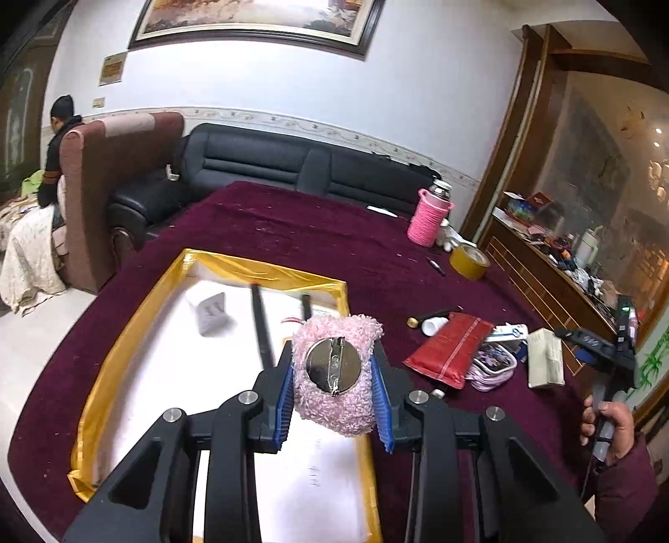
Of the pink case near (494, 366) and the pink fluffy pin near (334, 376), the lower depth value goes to the pink fluffy pin.
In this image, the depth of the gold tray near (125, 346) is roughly 17.8 cm.
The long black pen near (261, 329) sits 27.9 cm from the camera.
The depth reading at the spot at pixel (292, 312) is 33.4 cm.
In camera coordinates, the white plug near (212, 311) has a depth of 25.7 cm.
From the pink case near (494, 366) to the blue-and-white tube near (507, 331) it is 10.4 cm.
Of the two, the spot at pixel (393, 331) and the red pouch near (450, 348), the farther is the spot at pixel (393, 331).
